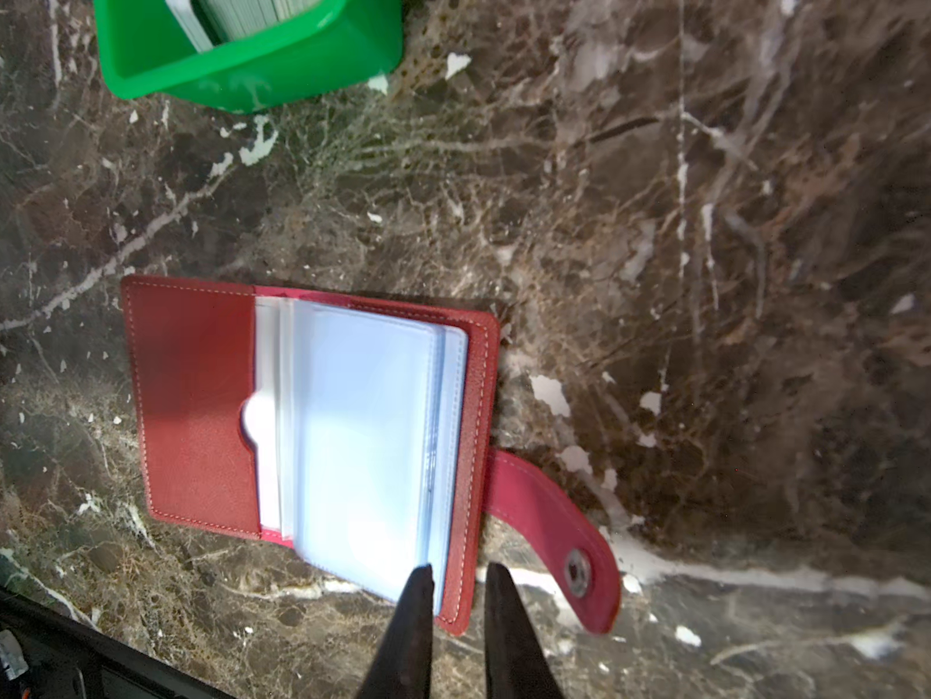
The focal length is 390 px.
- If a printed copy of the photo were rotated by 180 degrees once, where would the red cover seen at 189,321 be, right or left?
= right
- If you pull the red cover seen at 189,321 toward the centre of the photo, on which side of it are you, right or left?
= right
